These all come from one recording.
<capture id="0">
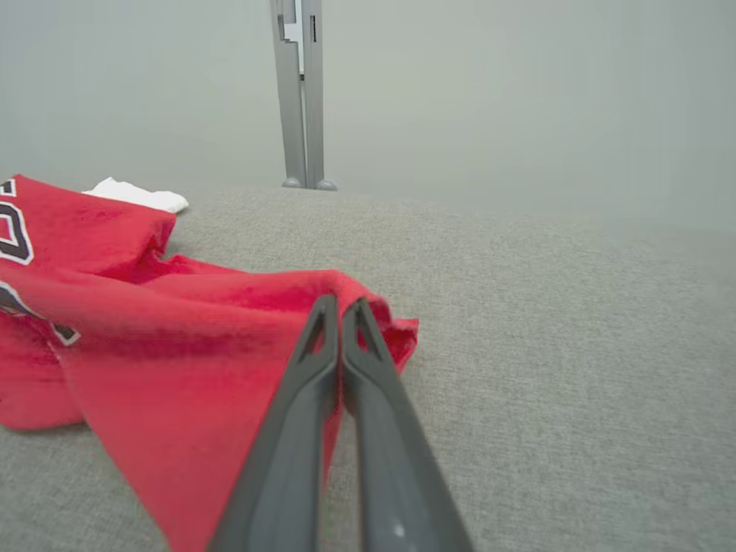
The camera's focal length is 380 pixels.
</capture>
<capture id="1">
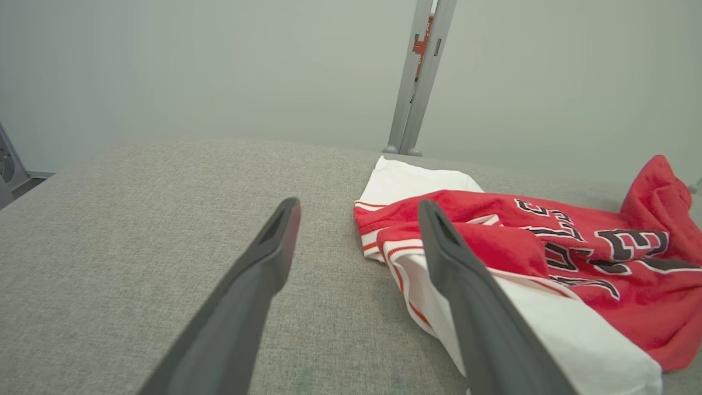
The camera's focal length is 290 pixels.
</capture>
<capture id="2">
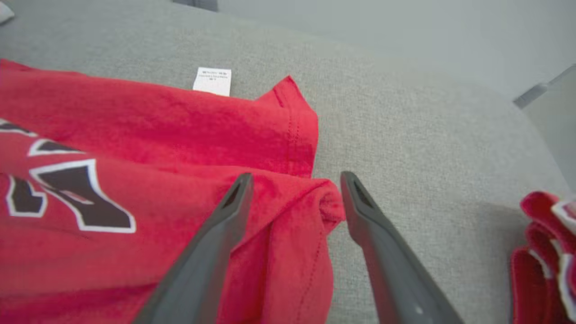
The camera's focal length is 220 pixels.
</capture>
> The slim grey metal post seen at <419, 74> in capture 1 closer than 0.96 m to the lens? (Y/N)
Y.
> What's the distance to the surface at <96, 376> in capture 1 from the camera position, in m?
I'd estimate 0.144 m.
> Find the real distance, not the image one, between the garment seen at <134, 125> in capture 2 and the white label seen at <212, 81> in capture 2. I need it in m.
My estimate is 0.067 m.
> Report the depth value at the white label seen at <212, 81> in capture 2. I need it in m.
0.172 m or so.
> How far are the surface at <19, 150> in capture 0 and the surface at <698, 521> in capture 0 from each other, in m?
I get 1.104 m.
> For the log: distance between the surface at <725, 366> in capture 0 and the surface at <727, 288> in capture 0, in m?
That's roughly 0.096 m.
